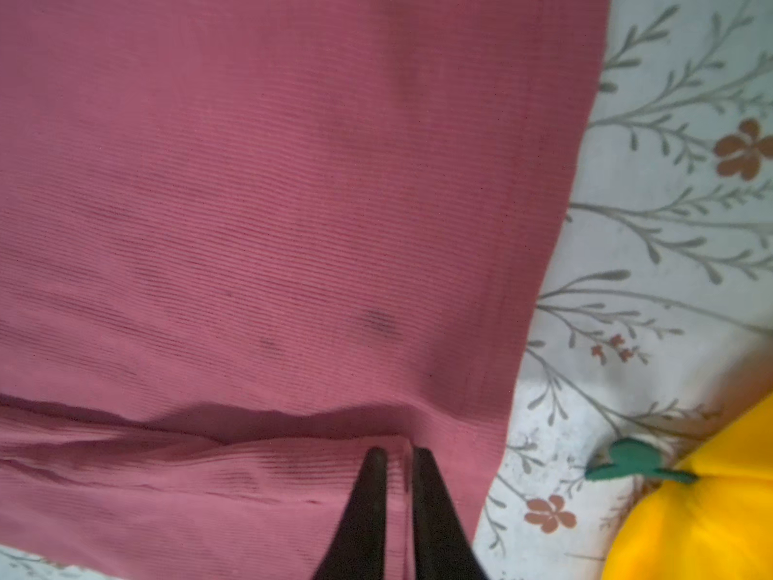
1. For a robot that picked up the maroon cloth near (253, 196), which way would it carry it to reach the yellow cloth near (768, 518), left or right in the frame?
right
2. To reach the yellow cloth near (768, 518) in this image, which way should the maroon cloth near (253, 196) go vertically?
down
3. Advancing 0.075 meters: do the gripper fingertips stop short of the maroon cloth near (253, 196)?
nope
